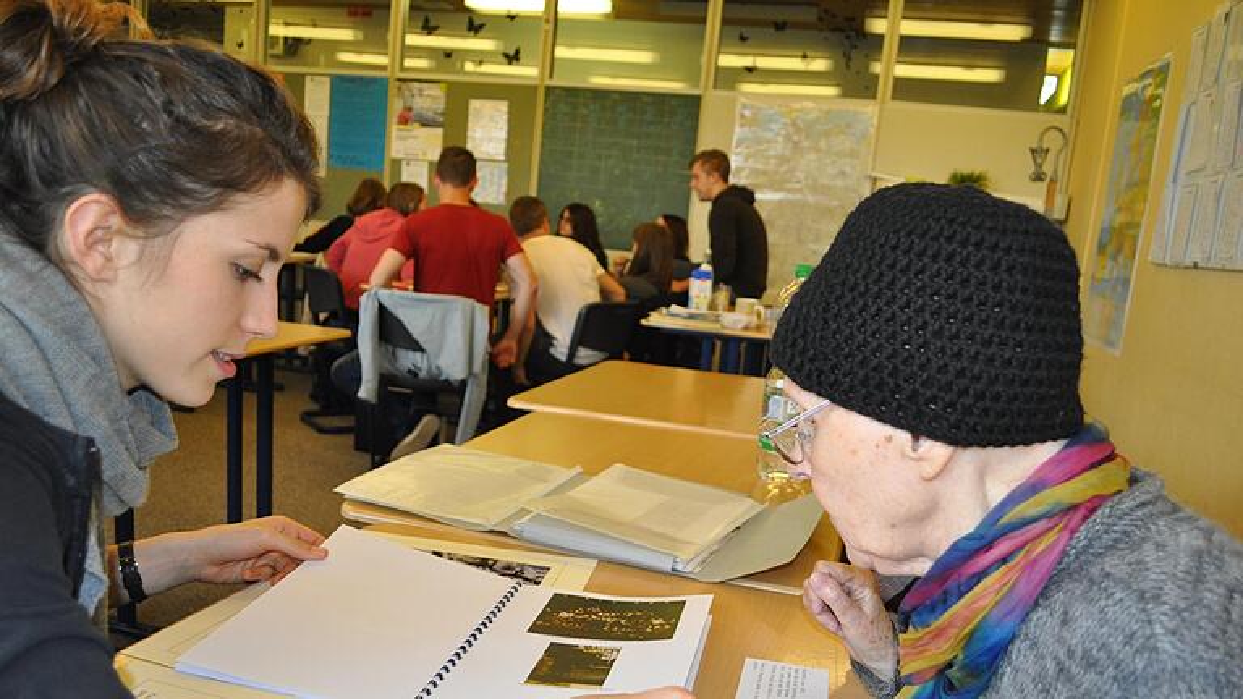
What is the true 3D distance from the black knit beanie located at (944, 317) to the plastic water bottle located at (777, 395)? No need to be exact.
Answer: 3 feet
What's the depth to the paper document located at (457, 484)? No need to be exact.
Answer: 5 feet
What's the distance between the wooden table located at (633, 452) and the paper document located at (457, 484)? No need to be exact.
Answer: 1 foot
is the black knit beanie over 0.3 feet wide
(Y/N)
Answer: Y
